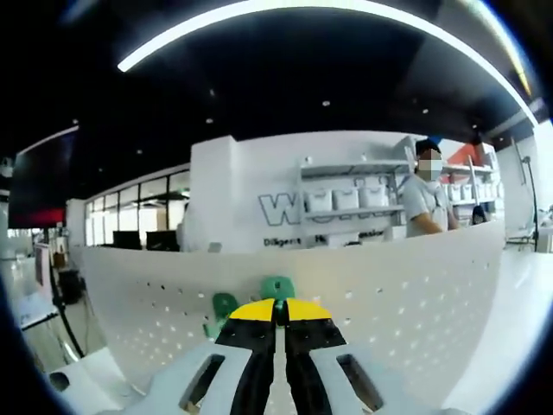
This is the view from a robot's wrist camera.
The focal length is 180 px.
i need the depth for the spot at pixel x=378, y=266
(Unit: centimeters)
Around 12.5 cm.
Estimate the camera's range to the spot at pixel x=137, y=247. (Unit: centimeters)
Around 225.1 cm.
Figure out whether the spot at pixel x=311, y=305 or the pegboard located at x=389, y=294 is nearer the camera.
The spot at pixel x=311, y=305.
